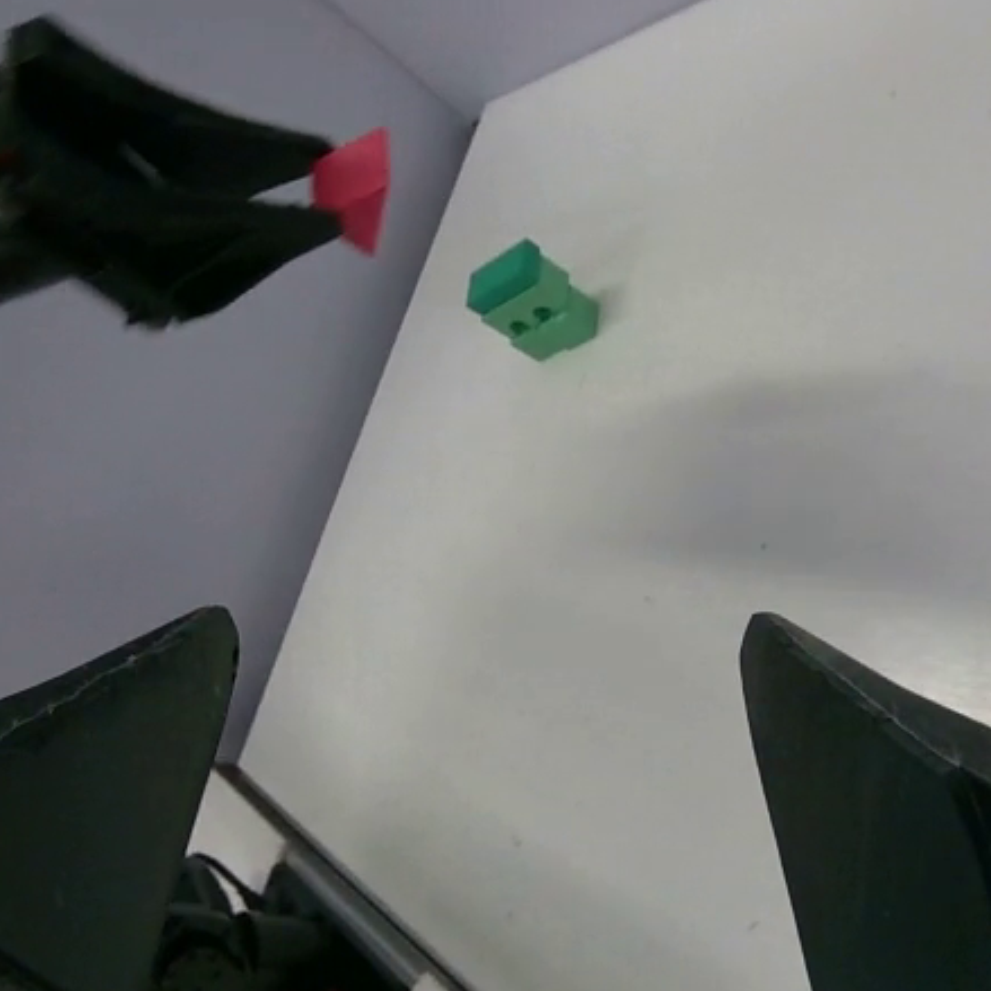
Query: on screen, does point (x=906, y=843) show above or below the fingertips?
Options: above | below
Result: below
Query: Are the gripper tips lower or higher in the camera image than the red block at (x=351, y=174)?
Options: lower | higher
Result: lower
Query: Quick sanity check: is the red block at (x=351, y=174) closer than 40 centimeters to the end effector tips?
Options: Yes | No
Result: Yes
